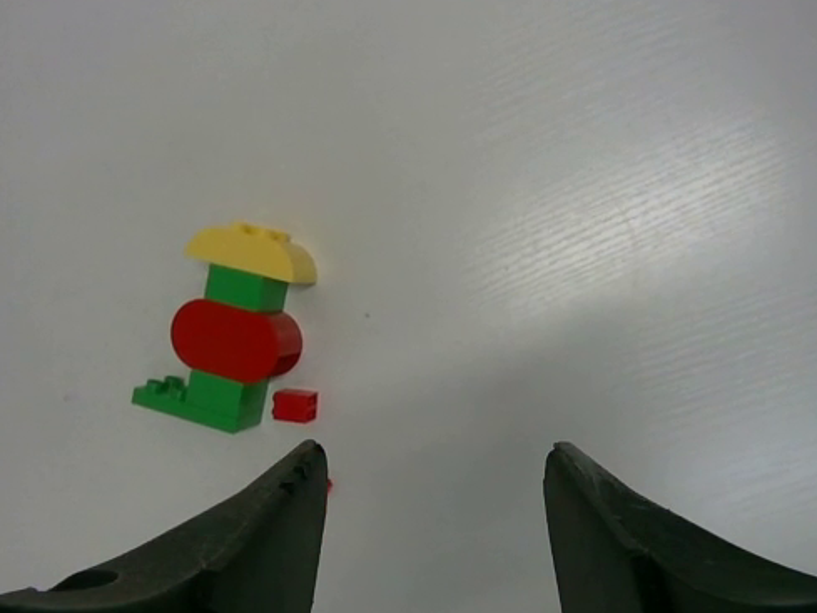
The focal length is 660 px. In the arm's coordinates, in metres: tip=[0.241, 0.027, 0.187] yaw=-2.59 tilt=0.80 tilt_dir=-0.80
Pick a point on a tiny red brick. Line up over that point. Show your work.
Tiny red brick: pixel (294, 406)
Spot straight below the gripper: (518, 375)
Gap right in the image ≈ -0.116 m
Gap up in the image ≈ -0.017 m
Image right, in the arm's axes = (cos(yaw), sin(yaw)) = (cos(-2.59), sin(-2.59)) = (-0.852, -0.524)
Image up, in the arm's axes = (-sin(yaw), cos(yaw)) = (0.524, -0.852)
Move = gap right × image right + gap up × image up = -0.116 × (-0.852, -0.524) + (-0.017) × (0.524, -0.852) = (0.090, 0.075) m
New position = tip + move = (0.241, 0.027) + (0.090, 0.075) = (0.331, 0.102) m
Distance to move = √(0.090² + 0.075²) = 0.117 m
Lined up already (within 0.02 m)? 0.117 ≥ 0.02, so no
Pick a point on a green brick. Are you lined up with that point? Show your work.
Green brick: pixel (231, 286)
Spot straight below the gripper: (518, 375)
Gap right in the image ≈ -0.140 m
Gap up in the image ≈ 0.047 m
Image right, in the arm's axes = (cos(yaw), sin(yaw)) = (cos(-2.59), sin(-2.59)) = (-0.852, -0.524)
Image up, in the arm's axes = (-sin(yaw), cos(yaw)) = (0.524, -0.852)
Move = gap right × image right + gap up × image up = -0.140 × (-0.852, -0.524) + 0.047 × (0.524, -0.852) = (0.144, 0.033) m
New position = tip + move = (0.241, 0.027) + (0.144, 0.033) = (0.385, 0.060) m
Distance to move = √(0.144² + 0.033²) = 0.148 m
Lined up (within 0.02 m)? 0.148 ≥ 0.02, so no
